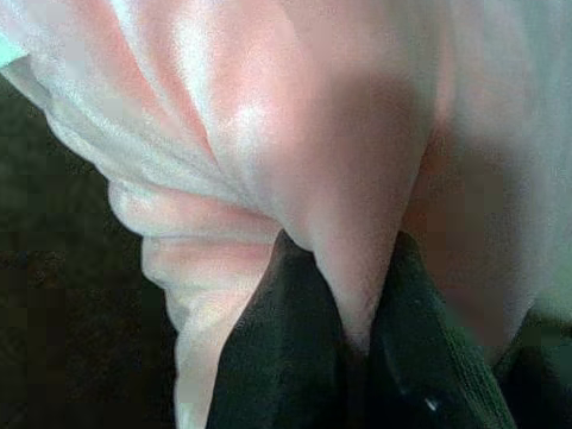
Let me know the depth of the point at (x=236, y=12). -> About 7.4 cm
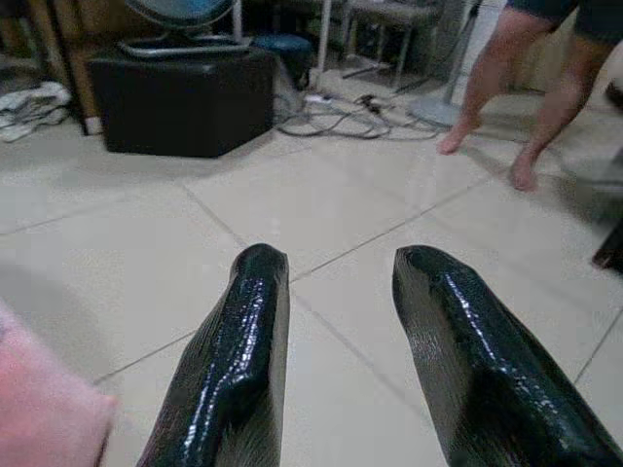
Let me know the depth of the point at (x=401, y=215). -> About 118.5 cm
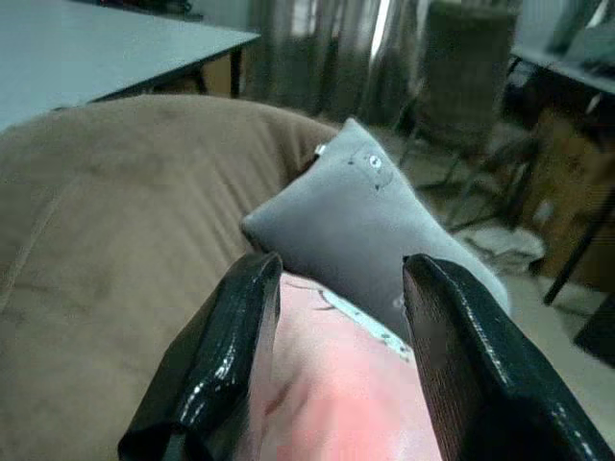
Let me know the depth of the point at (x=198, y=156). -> About 53.0 cm
